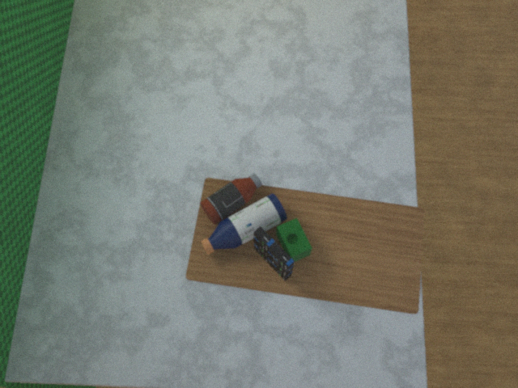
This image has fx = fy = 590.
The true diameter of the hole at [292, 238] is 22 mm.
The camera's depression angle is 70 deg.
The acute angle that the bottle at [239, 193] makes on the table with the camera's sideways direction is 36 deg.
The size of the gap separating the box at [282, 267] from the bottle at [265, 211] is 11 mm.
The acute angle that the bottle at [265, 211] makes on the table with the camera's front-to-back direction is 60 deg.
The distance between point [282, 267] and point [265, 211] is 125 mm.
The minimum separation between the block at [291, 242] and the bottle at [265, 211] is 9 mm.
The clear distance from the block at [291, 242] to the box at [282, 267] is 15 mm.
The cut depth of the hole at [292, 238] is 10 mm.
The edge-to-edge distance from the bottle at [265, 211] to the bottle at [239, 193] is 5 mm.
